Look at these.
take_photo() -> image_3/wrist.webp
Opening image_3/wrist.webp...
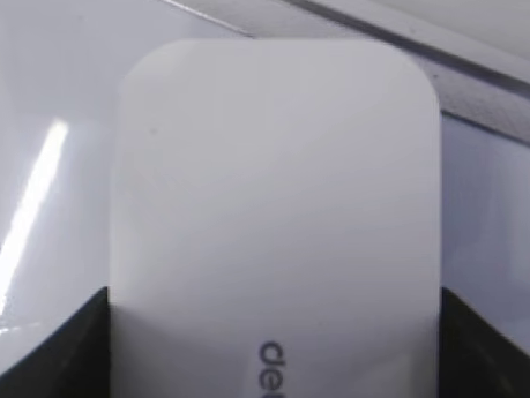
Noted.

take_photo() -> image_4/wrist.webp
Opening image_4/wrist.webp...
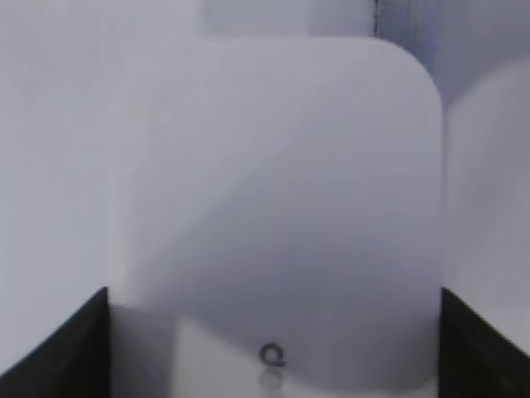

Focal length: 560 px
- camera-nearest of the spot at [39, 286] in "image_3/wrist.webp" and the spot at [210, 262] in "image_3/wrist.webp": the spot at [210, 262] in "image_3/wrist.webp"
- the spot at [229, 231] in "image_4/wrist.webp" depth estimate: 104 mm
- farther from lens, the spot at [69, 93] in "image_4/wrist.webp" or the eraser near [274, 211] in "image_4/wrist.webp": the spot at [69, 93] in "image_4/wrist.webp"
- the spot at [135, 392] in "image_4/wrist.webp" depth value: 106 mm
